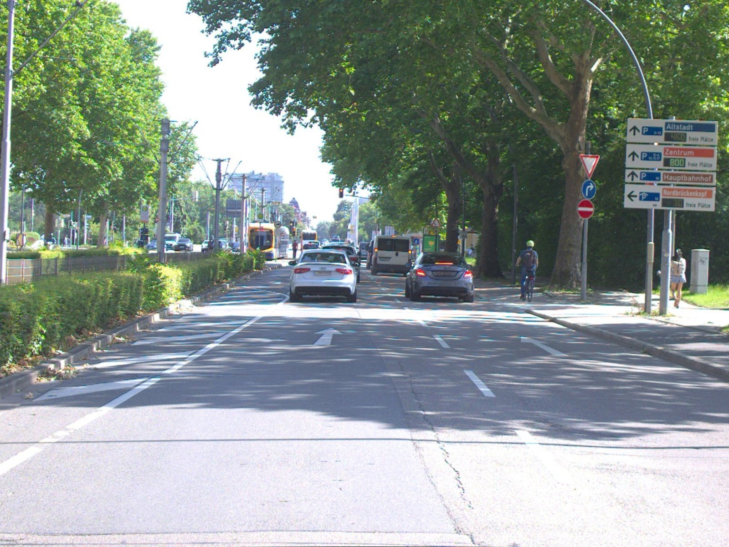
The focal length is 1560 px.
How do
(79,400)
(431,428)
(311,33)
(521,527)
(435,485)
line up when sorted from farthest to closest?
(311,33)
(79,400)
(431,428)
(435,485)
(521,527)

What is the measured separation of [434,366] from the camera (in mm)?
21536

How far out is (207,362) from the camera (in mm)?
21503

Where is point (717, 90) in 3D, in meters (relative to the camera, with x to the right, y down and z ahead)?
(9.56, -4.92, 42.30)

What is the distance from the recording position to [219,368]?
806 inches

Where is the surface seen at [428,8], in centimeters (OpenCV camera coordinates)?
(188, -775, 4595)

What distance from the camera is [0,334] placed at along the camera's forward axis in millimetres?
15877

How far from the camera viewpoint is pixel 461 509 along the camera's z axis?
381 inches

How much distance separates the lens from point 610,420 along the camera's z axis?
1562 centimetres

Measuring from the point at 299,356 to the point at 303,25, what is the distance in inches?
1212

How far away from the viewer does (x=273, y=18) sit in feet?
168

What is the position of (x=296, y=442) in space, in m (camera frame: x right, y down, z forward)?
(-0.55, 1.36, 12.68)

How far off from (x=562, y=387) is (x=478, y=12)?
88.0 ft

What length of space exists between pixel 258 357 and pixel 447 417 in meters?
7.91

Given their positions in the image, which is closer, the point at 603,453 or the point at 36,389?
the point at 603,453

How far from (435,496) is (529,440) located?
11.7 ft

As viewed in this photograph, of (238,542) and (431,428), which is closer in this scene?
(238,542)

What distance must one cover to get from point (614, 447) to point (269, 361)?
898 centimetres

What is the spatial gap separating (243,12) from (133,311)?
27.4 metres

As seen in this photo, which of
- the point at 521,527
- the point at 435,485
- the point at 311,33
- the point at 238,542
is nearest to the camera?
the point at 238,542

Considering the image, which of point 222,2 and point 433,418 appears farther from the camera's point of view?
point 222,2

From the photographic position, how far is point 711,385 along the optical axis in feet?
69.1

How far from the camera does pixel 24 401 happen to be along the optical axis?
15.9 m
